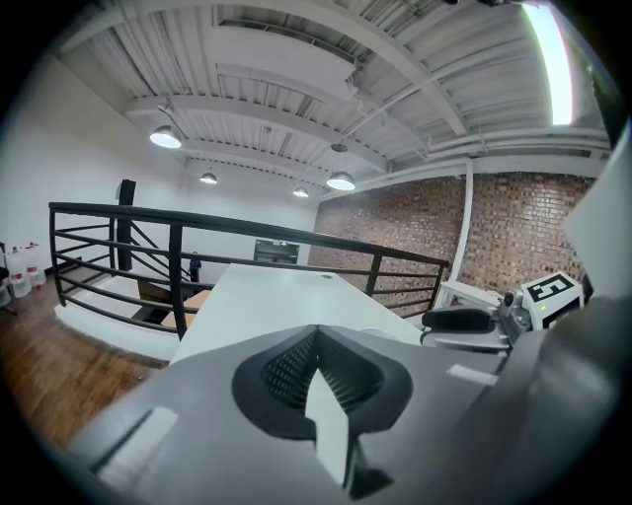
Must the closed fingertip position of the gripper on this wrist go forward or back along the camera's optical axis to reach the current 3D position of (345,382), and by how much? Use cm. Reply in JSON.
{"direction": "back", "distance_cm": 4.0}

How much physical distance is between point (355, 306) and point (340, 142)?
2.676 m

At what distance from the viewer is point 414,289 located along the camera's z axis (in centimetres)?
159.5

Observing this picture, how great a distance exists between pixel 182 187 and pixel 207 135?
2476 mm

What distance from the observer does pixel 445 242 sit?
192.3 centimetres

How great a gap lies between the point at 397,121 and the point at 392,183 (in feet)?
5.193

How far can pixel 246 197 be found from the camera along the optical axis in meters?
5.065

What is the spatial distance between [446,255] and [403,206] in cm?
131.2

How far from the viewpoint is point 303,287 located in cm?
61.5

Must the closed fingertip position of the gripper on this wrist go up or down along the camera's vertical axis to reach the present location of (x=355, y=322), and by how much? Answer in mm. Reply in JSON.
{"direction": "down", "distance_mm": 154}

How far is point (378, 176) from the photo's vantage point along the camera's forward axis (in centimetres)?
319.6

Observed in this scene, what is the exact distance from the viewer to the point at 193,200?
4360mm

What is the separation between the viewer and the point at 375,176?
3.372m

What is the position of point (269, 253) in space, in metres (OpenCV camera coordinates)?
(-1.884, 0.094, 5.888)

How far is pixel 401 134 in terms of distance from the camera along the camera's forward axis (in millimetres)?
1815

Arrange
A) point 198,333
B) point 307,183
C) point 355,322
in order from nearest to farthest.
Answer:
point 198,333, point 355,322, point 307,183

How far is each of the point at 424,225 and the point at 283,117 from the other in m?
3.123

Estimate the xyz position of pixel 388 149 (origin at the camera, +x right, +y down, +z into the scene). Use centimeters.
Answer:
(152.5, -214.5, 257.4)

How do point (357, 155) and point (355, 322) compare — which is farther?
point (357, 155)

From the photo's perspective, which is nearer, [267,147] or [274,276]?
[274,276]

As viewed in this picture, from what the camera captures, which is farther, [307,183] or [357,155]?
[307,183]

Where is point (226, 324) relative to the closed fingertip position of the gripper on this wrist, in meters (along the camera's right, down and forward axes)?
(-0.206, 0.108, 0.174)

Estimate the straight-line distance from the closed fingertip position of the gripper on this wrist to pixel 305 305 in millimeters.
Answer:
378

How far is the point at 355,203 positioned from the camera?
4075 mm

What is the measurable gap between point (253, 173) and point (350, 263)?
474.7 centimetres

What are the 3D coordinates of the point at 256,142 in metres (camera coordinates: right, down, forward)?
(-1.566, -2.896, 3.272)

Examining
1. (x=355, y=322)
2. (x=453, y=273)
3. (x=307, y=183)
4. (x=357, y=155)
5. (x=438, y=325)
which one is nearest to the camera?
(x=438, y=325)
